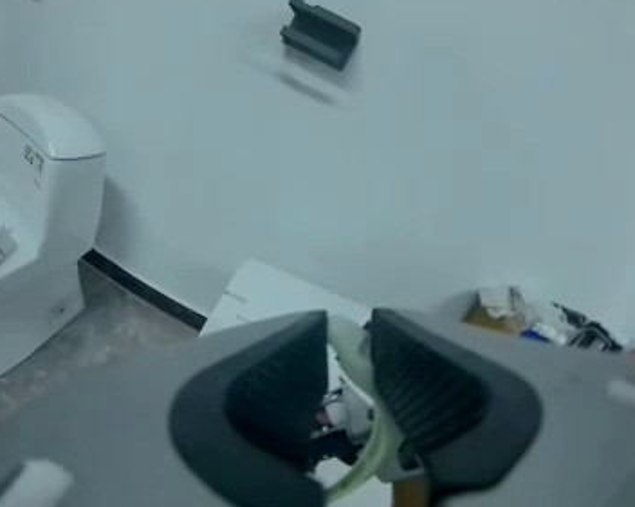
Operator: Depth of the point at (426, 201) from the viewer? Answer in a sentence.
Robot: The range from the camera to the point at (426, 201) is 69.3 centimetres.
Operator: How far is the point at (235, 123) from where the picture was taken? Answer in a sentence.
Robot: Measured from the camera, the point at (235, 123) is 65.3 centimetres away.
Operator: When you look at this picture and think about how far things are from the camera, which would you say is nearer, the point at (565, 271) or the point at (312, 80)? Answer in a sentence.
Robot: Between the point at (565, 271) and the point at (312, 80), the one closer to the camera is the point at (312, 80).
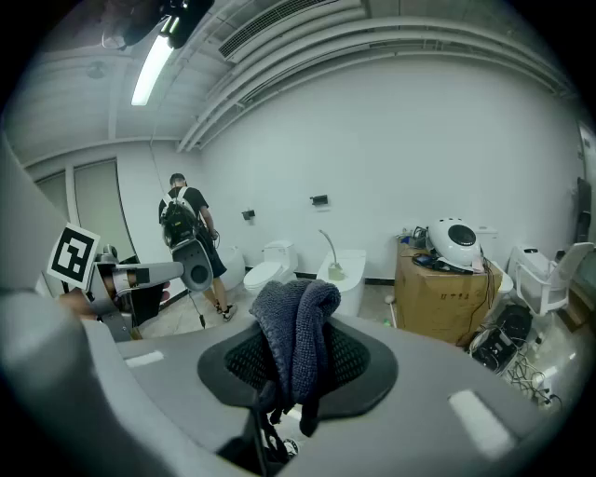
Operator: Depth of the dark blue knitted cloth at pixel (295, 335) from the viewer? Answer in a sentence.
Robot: The range from the camera to the dark blue knitted cloth at pixel (295, 335) is 7.6 centimetres.
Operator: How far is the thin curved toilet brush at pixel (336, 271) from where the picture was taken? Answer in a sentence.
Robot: Measured from the camera, the thin curved toilet brush at pixel (336, 271) is 105.2 centimetres away.
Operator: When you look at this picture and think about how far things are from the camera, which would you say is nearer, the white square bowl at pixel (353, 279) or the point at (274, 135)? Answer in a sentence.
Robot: Between the white square bowl at pixel (353, 279) and the point at (274, 135), the one closer to the camera is the white square bowl at pixel (353, 279).
